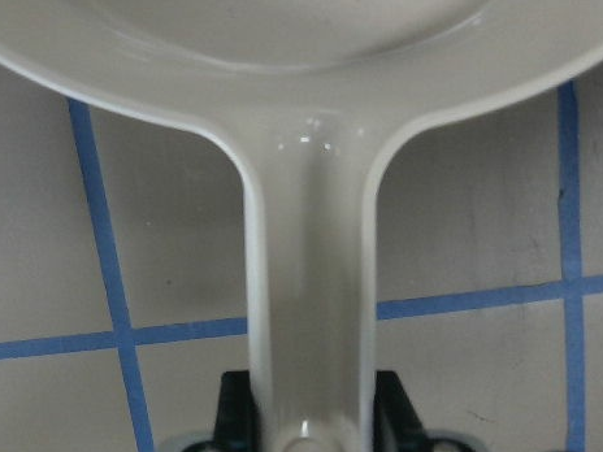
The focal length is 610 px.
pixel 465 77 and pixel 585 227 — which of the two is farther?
pixel 585 227

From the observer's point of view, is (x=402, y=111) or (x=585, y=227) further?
(x=585, y=227)

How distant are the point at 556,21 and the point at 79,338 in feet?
0.873

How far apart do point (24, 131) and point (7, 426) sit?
0.537ft

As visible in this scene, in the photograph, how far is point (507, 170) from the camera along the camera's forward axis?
309 mm

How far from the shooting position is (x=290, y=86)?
6.98 inches

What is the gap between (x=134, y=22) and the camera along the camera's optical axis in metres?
0.186

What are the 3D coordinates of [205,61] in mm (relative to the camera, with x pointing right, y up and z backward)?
(-30, 51, -190)

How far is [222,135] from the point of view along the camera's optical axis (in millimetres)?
142

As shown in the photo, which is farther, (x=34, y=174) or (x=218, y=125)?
(x=34, y=174)

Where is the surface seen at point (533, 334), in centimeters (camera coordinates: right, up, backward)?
(12.2, -5.7, -32.5)

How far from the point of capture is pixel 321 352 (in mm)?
149

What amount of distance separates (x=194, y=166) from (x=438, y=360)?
0.164 metres

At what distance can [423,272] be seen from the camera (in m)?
0.317

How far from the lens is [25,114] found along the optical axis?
29.7cm

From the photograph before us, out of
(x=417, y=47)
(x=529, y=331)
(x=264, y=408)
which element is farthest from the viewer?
(x=529, y=331)

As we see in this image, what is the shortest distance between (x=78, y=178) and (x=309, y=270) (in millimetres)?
196

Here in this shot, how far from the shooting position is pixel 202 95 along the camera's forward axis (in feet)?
0.529

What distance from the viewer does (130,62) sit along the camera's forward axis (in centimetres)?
17.6

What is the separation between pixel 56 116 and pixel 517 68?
22.7cm

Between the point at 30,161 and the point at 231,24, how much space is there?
163mm

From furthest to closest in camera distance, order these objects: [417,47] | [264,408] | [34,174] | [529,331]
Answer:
[529,331] → [34,174] → [417,47] → [264,408]

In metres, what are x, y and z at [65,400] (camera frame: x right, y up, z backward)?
(-0.130, -0.096, -0.324)
